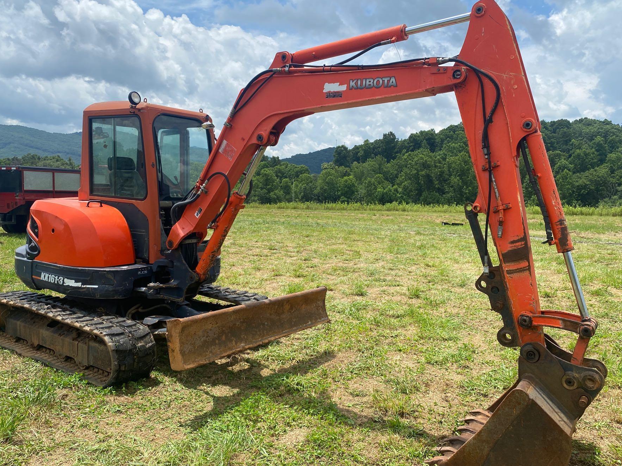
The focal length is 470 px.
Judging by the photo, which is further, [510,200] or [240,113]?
[240,113]

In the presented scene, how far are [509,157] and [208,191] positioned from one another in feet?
10.4

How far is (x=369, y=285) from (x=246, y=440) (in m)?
6.10

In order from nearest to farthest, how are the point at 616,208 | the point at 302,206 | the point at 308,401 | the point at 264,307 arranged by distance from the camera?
the point at 308,401 → the point at 264,307 → the point at 616,208 → the point at 302,206

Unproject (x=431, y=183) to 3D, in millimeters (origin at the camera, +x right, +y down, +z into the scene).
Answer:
(17733, -7225, 69883)

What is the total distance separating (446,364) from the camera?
5537 millimetres

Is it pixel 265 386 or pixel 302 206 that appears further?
pixel 302 206

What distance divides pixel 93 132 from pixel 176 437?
13.2ft

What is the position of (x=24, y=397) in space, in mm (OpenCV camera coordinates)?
(-2640, 1512, 4324)

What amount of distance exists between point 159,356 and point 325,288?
2.27 meters

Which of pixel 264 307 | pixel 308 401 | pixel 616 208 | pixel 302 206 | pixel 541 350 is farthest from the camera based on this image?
pixel 302 206

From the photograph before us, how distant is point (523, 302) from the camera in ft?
11.8

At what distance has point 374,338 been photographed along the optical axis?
21.1 ft

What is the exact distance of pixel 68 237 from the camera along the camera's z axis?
5.49m

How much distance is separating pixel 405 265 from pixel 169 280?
744 centimetres

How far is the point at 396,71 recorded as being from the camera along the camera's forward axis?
13.8ft

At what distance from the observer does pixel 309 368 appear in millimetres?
5419

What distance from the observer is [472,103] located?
3881mm

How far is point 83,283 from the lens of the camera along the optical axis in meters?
5.40

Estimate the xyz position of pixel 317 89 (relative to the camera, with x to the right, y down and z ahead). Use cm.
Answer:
(6, -141, 466)

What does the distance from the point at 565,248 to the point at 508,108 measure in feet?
3.79

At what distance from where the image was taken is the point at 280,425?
4115 millimetres

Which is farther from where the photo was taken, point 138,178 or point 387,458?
point 138,178
